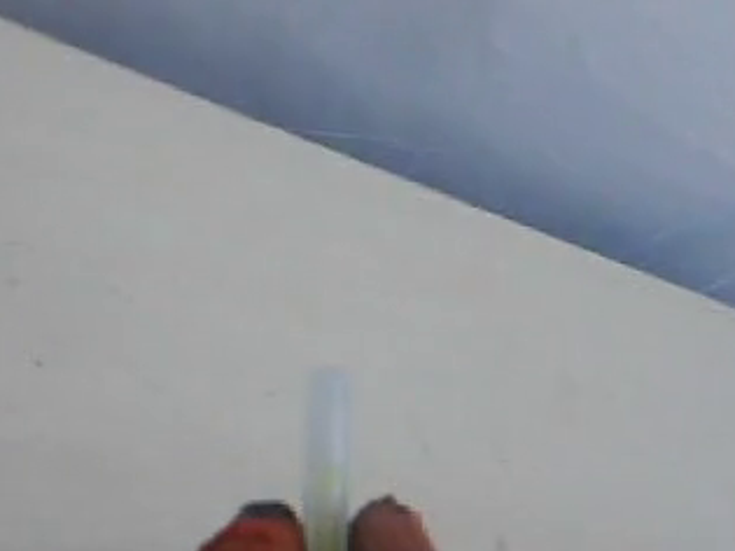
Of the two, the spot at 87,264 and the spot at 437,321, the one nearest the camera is the spot at 87,264.
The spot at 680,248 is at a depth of 0.83 m.
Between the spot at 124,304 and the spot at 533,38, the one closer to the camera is the spot at 124,304.
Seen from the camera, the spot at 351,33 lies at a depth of 0.61 m.
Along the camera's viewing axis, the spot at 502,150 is 0.71 m out.
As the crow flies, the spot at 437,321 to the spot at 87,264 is 0.19 m.
